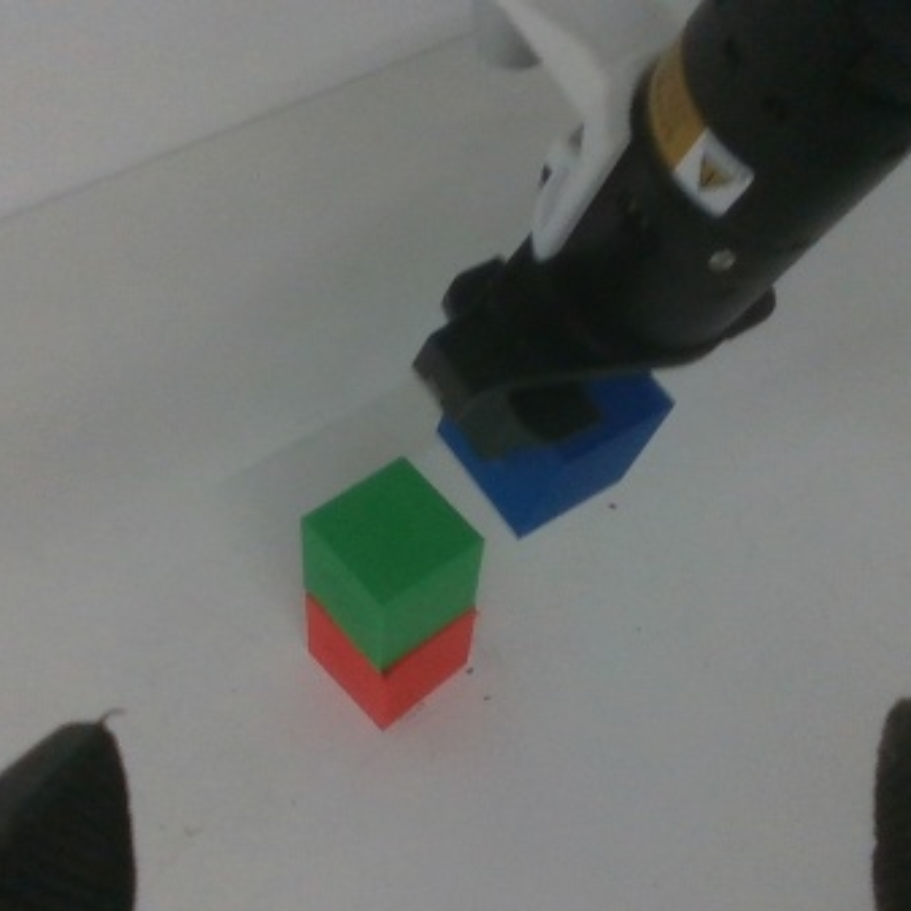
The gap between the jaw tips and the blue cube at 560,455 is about 27 centimetres.
